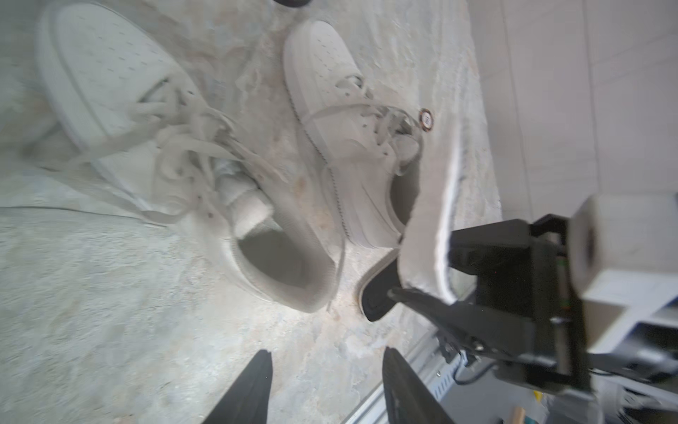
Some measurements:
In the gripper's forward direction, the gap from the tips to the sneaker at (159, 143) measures 0.11 meters.
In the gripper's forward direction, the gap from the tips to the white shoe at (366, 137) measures 0.20 meters.
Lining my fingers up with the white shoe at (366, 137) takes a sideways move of 0.04 meters right.
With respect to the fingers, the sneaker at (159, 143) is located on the left.
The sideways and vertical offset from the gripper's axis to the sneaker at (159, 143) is 0.12 meters left and 0.06 meters up.
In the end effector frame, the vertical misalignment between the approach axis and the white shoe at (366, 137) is 0.05 meters up.
